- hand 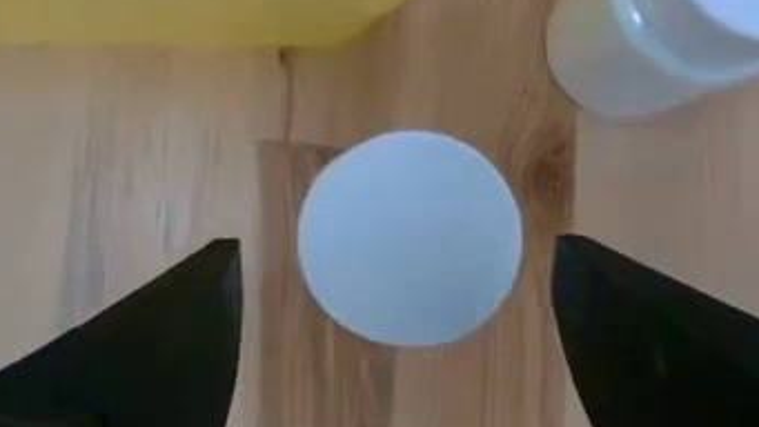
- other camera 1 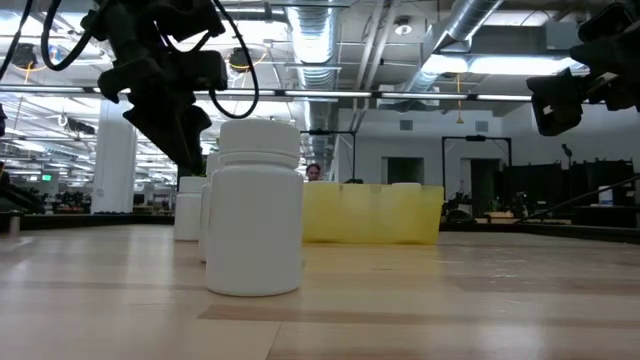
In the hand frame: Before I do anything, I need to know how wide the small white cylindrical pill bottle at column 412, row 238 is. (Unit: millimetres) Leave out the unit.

36

